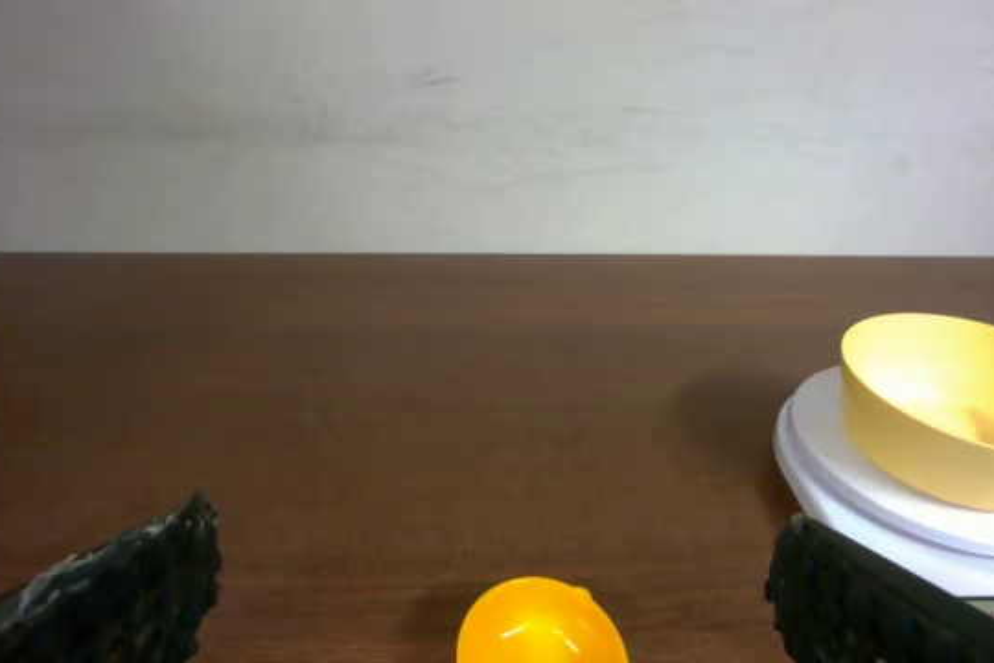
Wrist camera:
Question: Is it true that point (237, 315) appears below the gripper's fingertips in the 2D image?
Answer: No.

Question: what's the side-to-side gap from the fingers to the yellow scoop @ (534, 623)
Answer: Roughly 12 millimetres to the right for the yellow scoop @ (534, 623).

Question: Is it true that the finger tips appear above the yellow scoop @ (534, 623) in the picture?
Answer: Yes.

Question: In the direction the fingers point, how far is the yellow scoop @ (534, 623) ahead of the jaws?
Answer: 95 millimetres or so.

